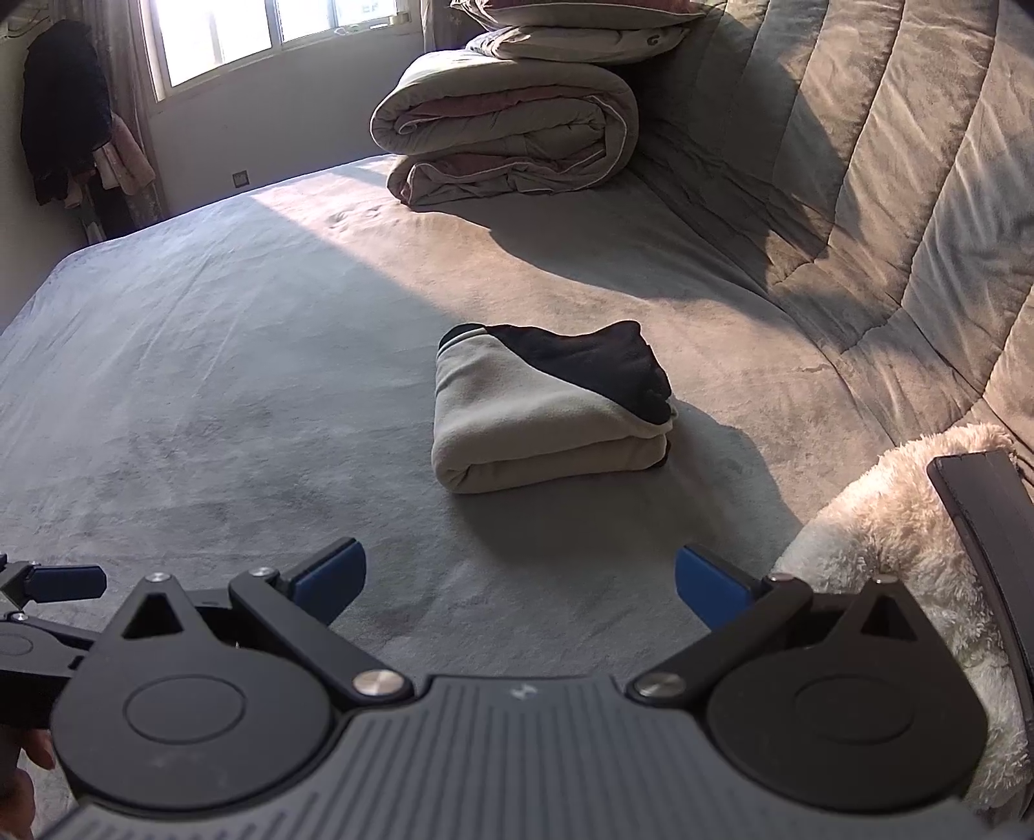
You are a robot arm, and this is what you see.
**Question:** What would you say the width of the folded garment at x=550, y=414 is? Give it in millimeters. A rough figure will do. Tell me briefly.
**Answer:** Around 194mm, I'd say.

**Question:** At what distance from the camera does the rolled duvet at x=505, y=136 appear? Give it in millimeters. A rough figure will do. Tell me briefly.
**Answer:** 789mm.

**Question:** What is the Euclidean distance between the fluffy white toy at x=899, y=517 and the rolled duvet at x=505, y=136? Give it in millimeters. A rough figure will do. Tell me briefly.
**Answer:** Just about 867mm.

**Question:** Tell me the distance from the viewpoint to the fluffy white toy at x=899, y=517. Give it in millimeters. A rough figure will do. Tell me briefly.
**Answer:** Somewhere near 240mm.

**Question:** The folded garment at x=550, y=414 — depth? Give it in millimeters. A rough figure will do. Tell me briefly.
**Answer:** It's about 356mm away.

